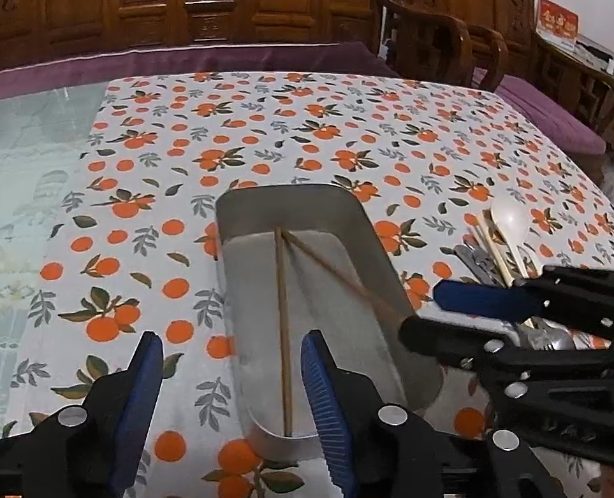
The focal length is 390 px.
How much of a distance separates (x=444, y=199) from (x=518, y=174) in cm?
19.3

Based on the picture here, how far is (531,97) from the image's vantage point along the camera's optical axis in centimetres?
119.3

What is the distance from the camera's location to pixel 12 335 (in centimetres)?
24.5

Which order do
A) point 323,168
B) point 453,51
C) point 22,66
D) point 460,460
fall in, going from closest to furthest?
point 460,460 < point 323,168 < point 453,51 < point 22,66

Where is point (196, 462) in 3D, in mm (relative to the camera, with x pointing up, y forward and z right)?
(-134, 211, -64)

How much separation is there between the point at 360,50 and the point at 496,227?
3.230 ft

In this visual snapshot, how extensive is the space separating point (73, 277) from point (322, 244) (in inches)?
8.90

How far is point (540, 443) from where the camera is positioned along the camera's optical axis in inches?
3.98

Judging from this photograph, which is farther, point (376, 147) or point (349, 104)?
point (349, 104)

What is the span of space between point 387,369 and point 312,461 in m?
0.091

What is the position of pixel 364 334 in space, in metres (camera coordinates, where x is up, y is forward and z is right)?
(-0.066, 0.301, 0.046)

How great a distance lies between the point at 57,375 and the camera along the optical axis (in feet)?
0.752

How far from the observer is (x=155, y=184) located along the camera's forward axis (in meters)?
0.397

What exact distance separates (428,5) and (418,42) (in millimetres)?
464

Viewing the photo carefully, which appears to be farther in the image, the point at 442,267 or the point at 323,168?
the point at 323,168

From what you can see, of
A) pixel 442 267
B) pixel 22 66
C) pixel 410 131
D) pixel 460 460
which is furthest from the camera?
pixel 22 66

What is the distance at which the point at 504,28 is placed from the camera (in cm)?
133.7

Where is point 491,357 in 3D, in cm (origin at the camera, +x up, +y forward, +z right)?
(-4.1, 13.5, 7.2)

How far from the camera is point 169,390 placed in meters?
0.243

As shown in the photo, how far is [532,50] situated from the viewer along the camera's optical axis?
138.7 centimetres

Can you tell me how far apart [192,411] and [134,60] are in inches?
42.53

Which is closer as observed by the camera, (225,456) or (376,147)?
(225,456)

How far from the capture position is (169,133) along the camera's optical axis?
1.563 ft
